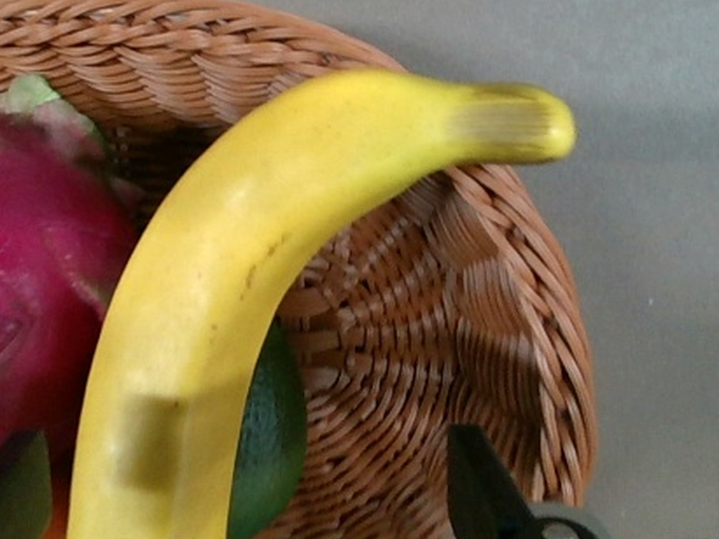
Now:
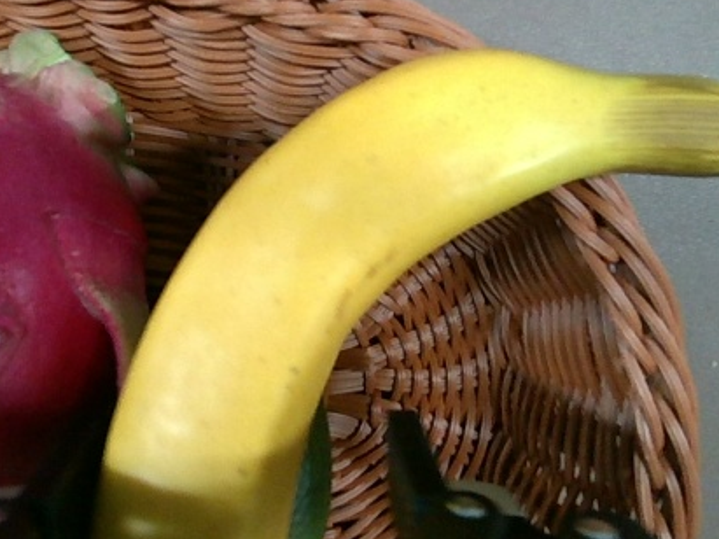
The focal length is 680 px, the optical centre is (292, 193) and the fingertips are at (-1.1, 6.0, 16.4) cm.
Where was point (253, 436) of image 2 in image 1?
[185, 378]
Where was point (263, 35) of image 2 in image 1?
[208, 63]
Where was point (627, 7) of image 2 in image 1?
out of view
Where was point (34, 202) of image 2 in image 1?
[31, 219]
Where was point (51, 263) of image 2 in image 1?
[49, 266]
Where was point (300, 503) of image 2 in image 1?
[263, 441]
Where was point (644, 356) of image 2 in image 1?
[539, 304]
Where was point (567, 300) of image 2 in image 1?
[487, 260]
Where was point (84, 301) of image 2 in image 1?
[79, 293]
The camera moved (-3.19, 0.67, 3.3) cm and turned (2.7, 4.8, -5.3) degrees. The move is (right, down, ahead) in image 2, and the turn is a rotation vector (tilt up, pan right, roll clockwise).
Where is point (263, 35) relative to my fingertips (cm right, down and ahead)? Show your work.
Same point in image 1: (208, 63)
Lens distortion: small
With the camera's turn undone = (208, 63) rotated by (-2.7, -4.8, 5.3) degrees = (161, 85)
Parallax in x = 161 − 263 = -102 px
Pixels from centre = 161 − 292 = -131 px
Depth = (focal length × move right − pixels from centre × move ahead) ÷ parallax = (680 × (-3.19) − (-131) × 3.3) ÷ (-102) = (-2169.2 − (-432.3)) ÷ (-102) = -1736.9 ÷ (-102) = 17.0 cm
Right of the camera = (x − centre x) × depth ÷ focal length = (263 − 292) × 17.0 ÷ 680 = -0.7 cm
Down from the camera = (y − centre y) × depth ÷ focal length = (35 − 193) × 17.0 ÷ 680 = -4.0 cm
Offset = (right, down, depth) − fingertips = (-0.7, -4.0, 17.0) − (-1.1, 6.0, 16.4) = (0.4, -10.0, 0.6) cm
Would the fingertips close on that exact spot? no
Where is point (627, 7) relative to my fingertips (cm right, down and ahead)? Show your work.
Same point in image 1: out of view, so can't triangulate
Depth by eye ≈ 21.3 cm
Right of the camera = (x − centre x) × depth ÷ focal length = (627 − 292) × 21.3 ÷ 680 = 10.5 cm
Down from the camera = (y − centre y) × depth ÷ focal length = (7 − 193) × 21.3 ÷ 680 = -5.8 cm
Offset = (right, down, depth) − fingertips = (10.5, -5.8, 21.3) − (-1.1, 6.0, 16.4) = (11.6, -11.8, 4.9) cm
Would the fingertips close on that exact spot? no
